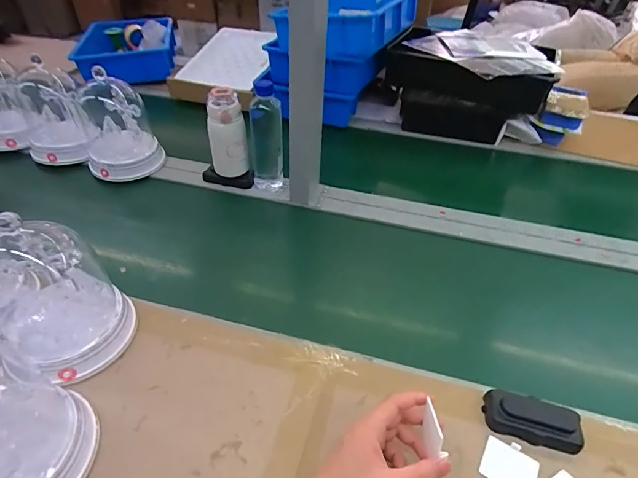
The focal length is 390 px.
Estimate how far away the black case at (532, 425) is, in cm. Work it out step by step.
Edge pixels: (481, 406), (584, 439)
Physical size ≈ 12.8 cm
Apparent size = √((584 - 481)² + (439 - 406)²) = 108 px
Distance = focal length × physical size / apparent size = 390 × 12.8 / 108 = 46.2 cm
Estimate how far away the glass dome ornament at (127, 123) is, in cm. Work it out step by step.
Edge pixels: (92, 67), (142, 178)
Physical size ≈ 25.1 cm
Apparent size = √((142 - 92)² + (178 - 67)²) = 122 px
Distance = focal length × physical size / apparent size = 390 × 25.1 / 122 = 80.2 cm
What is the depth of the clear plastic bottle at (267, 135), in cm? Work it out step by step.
Edge pixels: (263, 78), (269, 190)
Physical size ≈ 21.6 cm
Apparent size = √((269 - 263)² + (190 - 78)²) = 112 px
Distance = focal length × physical size / apparent size = 390 × 21.6 / 112 = 75.2 cm
